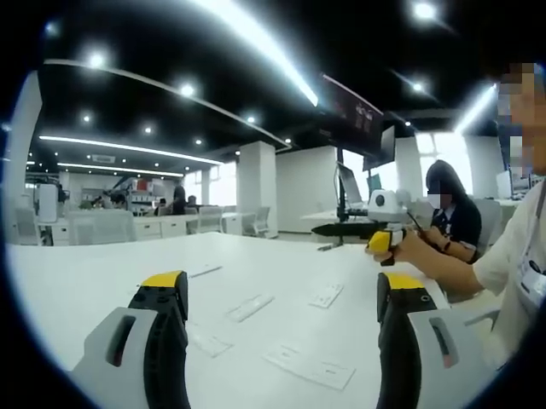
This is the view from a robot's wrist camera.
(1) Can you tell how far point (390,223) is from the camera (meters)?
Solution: 0.30 m
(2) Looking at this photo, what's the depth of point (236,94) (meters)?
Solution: 2.73 m
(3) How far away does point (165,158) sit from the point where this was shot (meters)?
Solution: 5.04 m
